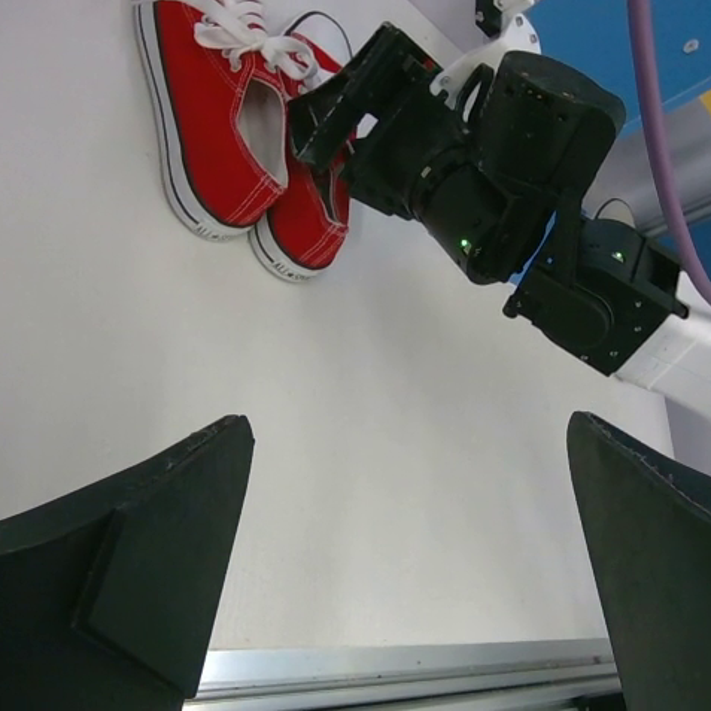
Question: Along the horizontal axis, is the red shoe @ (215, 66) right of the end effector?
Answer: no

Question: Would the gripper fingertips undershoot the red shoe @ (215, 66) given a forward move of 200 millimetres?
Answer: yes

